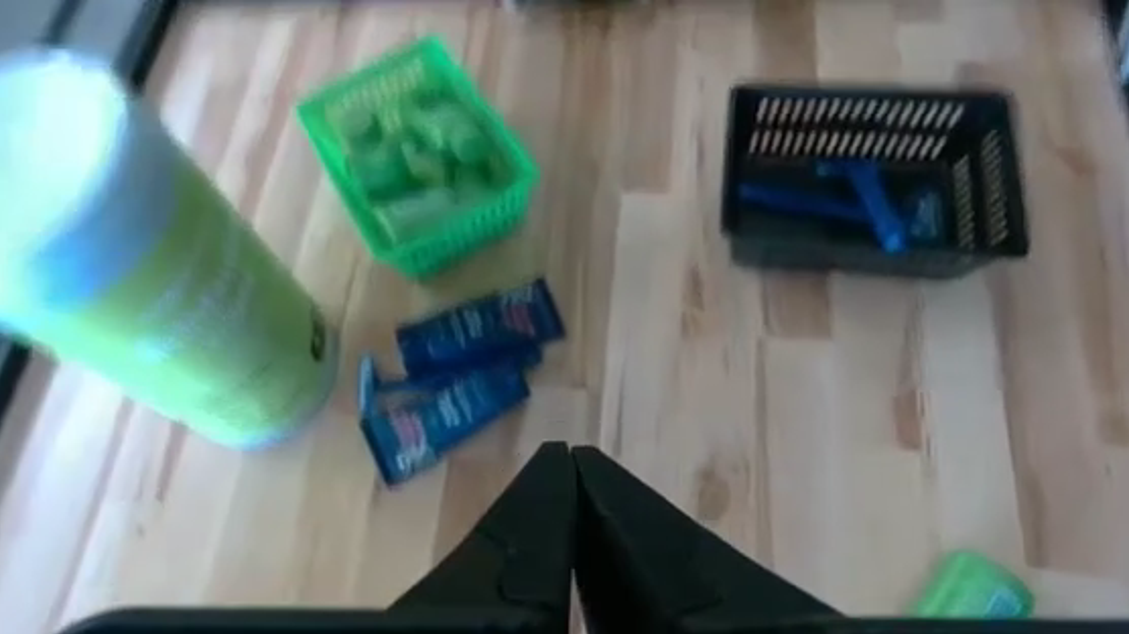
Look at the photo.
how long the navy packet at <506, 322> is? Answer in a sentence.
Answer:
That's around 101 millimeters.
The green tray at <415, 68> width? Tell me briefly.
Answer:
The green tray at <415, 68>: about 113 millimeters.
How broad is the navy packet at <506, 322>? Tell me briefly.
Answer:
44 millimeters, roughly.
